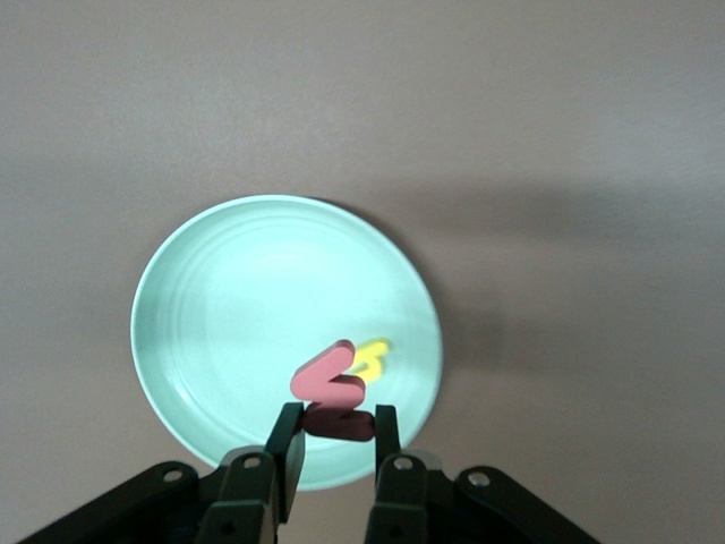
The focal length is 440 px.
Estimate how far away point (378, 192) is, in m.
0.276
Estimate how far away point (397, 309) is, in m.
0.284
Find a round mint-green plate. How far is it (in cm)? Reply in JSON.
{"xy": [270, 278], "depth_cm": 29.0}
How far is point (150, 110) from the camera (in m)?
0.275
